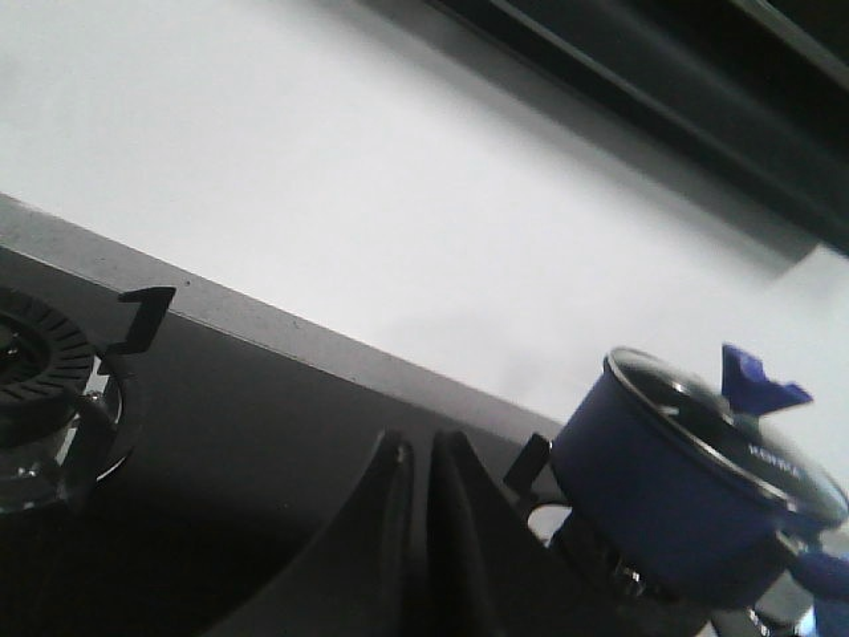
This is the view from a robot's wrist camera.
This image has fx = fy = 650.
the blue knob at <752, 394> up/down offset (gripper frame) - Down: 12 centimeters
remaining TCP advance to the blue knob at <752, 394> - 25 centimeters
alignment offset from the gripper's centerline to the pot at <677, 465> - Right: 14 centimeters; down: 14 centimeters
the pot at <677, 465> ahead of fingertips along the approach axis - 20 centimeters
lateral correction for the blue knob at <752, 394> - Right
